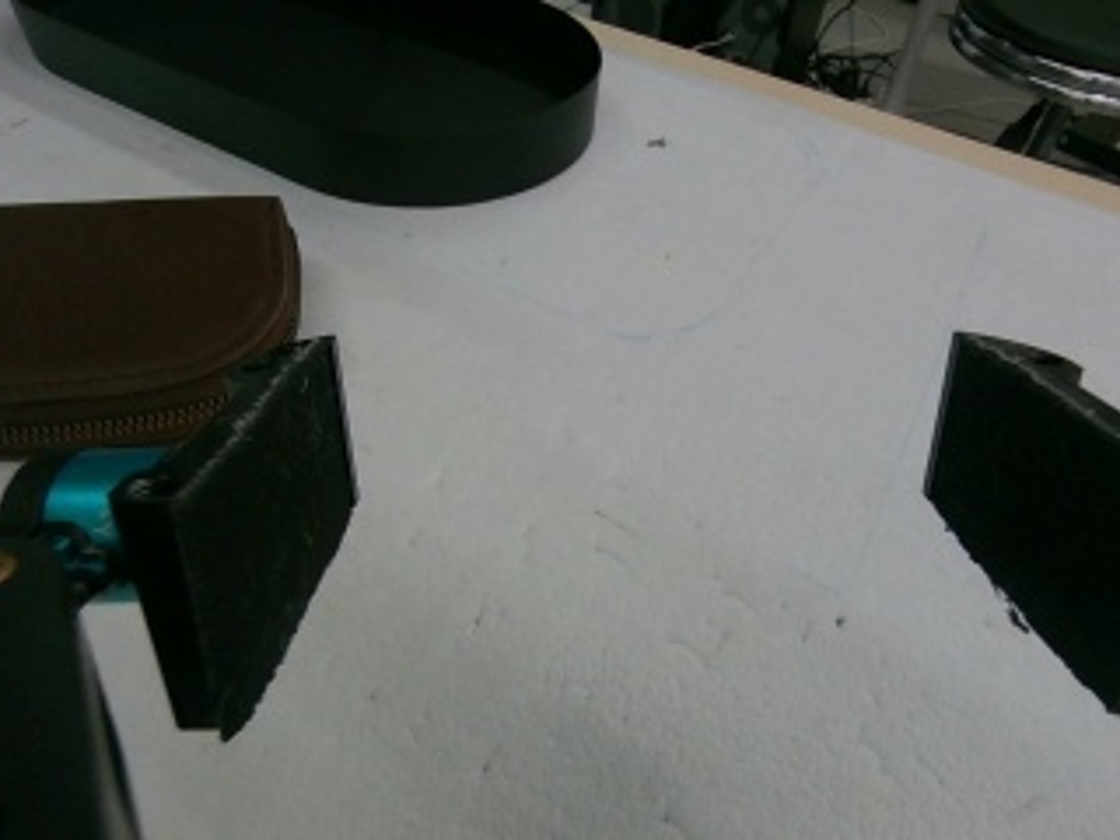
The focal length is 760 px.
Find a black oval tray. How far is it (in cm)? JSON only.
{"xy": [404, 99], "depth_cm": 34.8}
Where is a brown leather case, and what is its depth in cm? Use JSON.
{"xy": [47, 334], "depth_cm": 18.8}
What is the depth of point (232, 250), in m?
0.215
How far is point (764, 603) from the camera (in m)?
0.184
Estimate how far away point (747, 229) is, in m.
0.296
